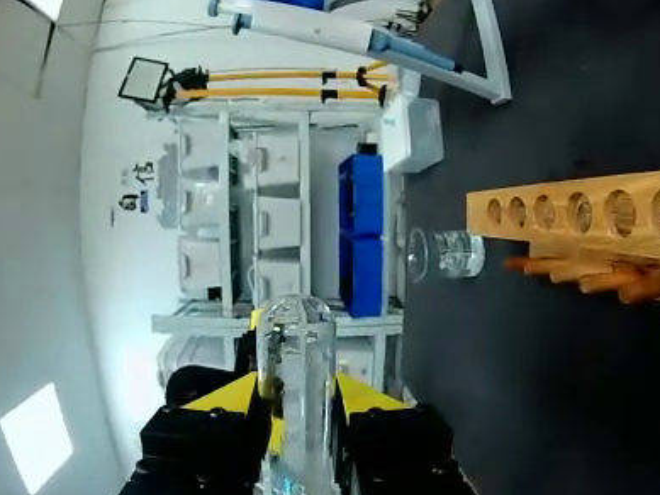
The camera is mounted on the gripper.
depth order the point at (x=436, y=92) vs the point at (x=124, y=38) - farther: the point at (x=124, y=38)
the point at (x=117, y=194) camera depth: 2.24 metres
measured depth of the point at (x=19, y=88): 1.36 metres
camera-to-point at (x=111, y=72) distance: 2.15 metres
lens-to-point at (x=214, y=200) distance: 1.83 metres
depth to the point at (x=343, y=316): 2.06 metres
